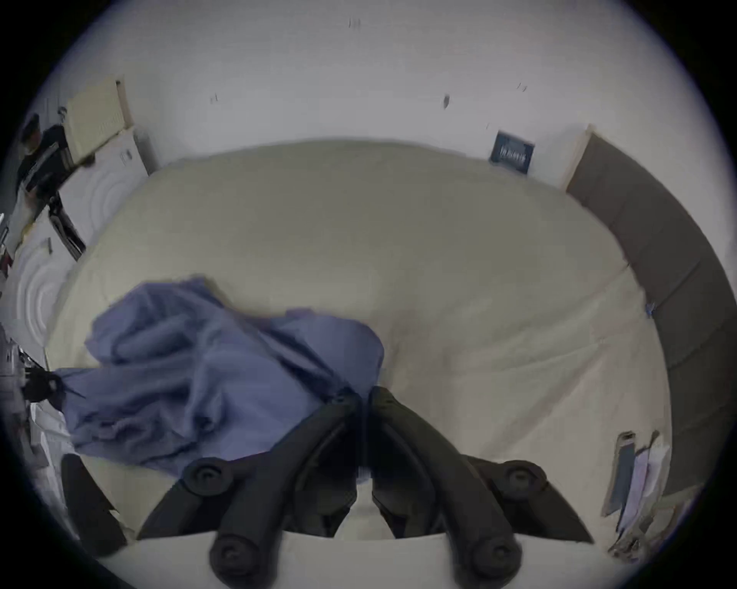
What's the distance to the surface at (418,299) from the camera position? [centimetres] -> 25.7 centimetres
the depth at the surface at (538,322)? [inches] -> 9.4 inches
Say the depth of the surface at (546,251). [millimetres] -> 319 millimetres
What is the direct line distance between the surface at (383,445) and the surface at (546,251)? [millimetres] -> 435 millimetres
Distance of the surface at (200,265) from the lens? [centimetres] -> 27.8 centimetres
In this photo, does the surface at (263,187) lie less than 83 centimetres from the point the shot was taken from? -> yes
